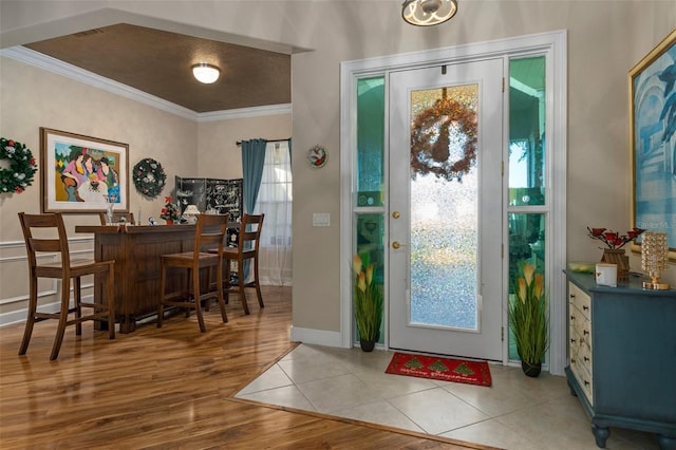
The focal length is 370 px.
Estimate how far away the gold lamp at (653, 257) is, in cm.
169.2
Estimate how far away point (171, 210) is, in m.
4.332
